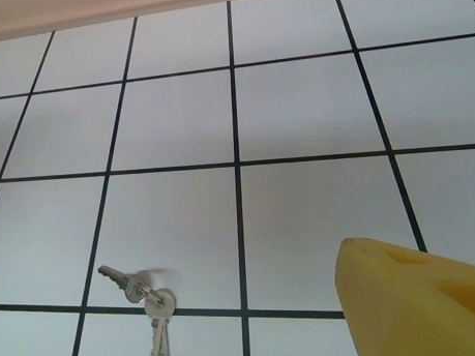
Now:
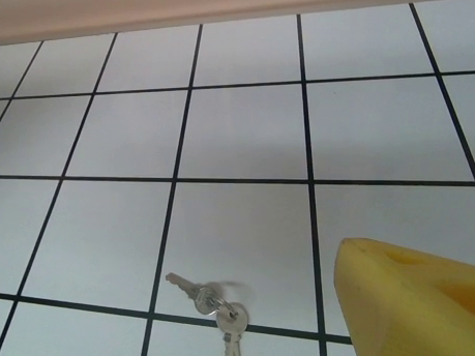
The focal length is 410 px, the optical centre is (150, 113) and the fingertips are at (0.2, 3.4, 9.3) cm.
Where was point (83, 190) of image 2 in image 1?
[19, 192]
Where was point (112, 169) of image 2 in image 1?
[47, 167]
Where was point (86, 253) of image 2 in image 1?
[21, 253]
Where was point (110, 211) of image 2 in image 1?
[45, 210]
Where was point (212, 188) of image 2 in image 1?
[144, 178]
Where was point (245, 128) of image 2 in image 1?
[176, 117]
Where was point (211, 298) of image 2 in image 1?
[139, 286]
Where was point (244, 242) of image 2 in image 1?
[173, 229]
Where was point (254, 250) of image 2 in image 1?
[182, 236]
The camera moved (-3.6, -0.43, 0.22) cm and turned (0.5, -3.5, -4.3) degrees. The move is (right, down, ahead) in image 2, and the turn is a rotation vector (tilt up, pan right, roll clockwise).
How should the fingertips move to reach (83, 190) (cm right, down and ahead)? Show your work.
Same point in image 1: (19, 192)
Lens distortion: small
Corrected for the turn = (19, 192) rotated by (-0.5, 3.5, 4.3) degrees = (40, 185)
Parallax in x = 40 - 83 = -43 px
Pixels from centre = 40 - 150 = -110 px
Depth = (focal length * move right - pixels from centre * move ahead) / parallax = (410 * (-3.6) - (-110) * 0.22) / (-43) = (-1476 - (-24.2)) / (-43) = -1451.8 / (-43) = 33.8 cm
Right of the camera = (x - centre x) * depth / focal length = (83 - 150) * 33.8 / 410 = -5.5 cm
Down from the camera = (y - centre y) * depth / focal length = (190 - 113) * 33.8 / 410 = 6.3 cm
Offset = (right, down, depth) - fingertips = (-5.5, 6.3, 33.8) - (0.2, 3.4, 9.3) = (-5.7, 2.9, 24.5) cm
Between the fingers? no
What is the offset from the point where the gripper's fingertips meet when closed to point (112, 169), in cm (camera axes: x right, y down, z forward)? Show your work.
Same point in image 1: (47, 167)
Lens distortion: small
Corrected for the turn = (47, 167) rotated by (-0.5, 3.5, 4.3) degrees = (69, 163)
Parallax in x = 69 - 112 = -43 px
Pixels from centre = 69 - 150 = -81 px
Depth = (focal length * move right - pixels from centre * move ahead) / parallax = (410 * (-3.6) - (-81) * 0.22) / (-43) = (-1476 - (-17.82)) / (-43) = -1458.18 / (-43) = 33.9 cm
Right of the camera = (x - centre x) * depth / focal length = (112 - 150) * 33.9 / 410 = -3.1 cm
Down from the camera = (y - centre y) * depth / focal length = (169 - 113) * 33.9 / 410 = 4.6 cm
Offset = (right, down, depth) - fingertips = (-3.1, 4.6, 33.9) - (0.2, 3.4, 9.3) = (-3.3, 1.2, 24.6) cm
Between the fingers? no
